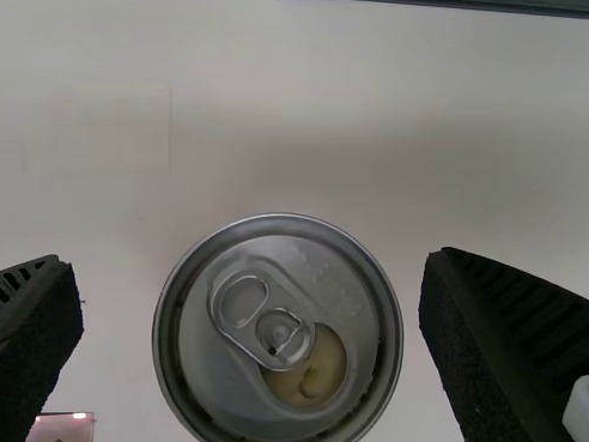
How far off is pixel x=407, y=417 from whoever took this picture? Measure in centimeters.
25.2

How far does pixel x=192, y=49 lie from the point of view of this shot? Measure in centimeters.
27.7

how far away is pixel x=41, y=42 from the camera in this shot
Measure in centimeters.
26.2

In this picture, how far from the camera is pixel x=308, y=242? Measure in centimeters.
20.0

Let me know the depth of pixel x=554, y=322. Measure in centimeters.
8.6

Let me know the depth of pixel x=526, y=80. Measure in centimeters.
31.3

